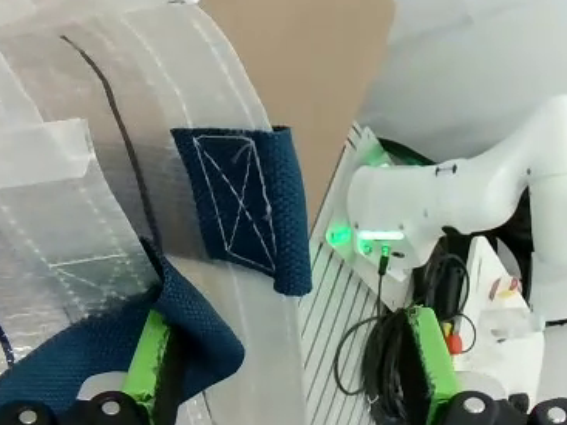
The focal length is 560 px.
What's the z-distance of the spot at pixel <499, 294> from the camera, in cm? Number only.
92.7
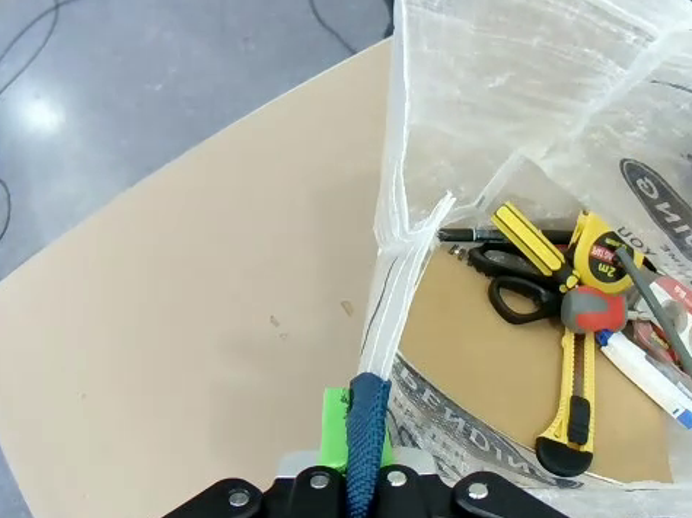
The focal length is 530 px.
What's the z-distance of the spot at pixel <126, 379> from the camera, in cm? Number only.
41.5
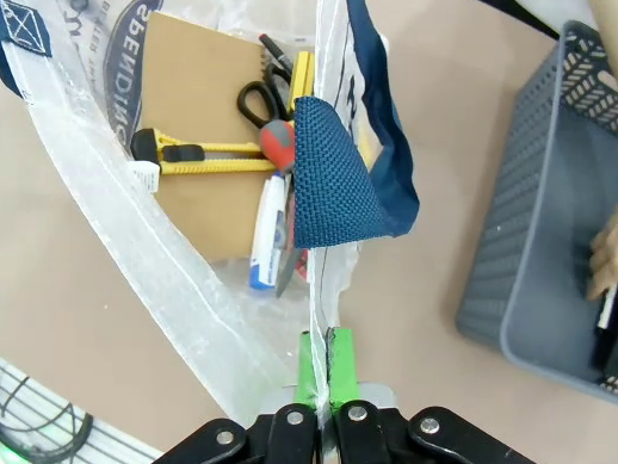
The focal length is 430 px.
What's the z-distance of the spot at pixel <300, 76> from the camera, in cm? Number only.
36.3
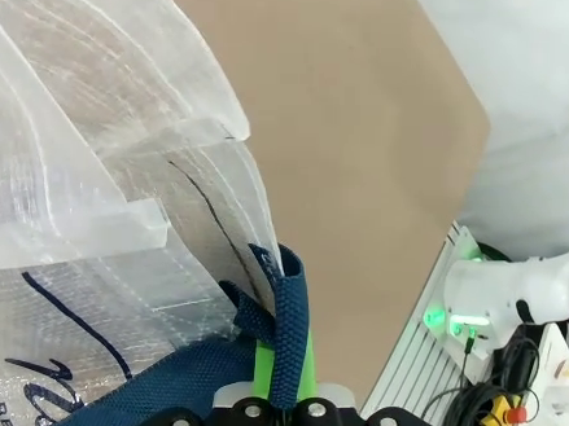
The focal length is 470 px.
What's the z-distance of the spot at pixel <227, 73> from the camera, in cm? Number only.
44.5
